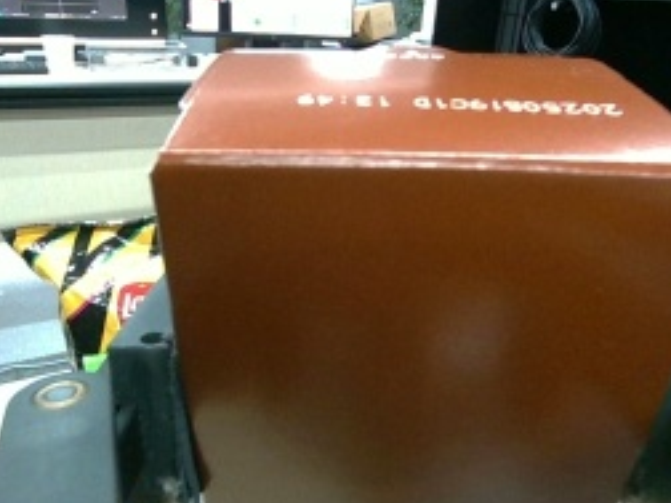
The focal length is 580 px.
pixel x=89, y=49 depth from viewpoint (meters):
1.69
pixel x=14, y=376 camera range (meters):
1.55
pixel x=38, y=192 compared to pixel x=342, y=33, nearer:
pixel x=38, y=192
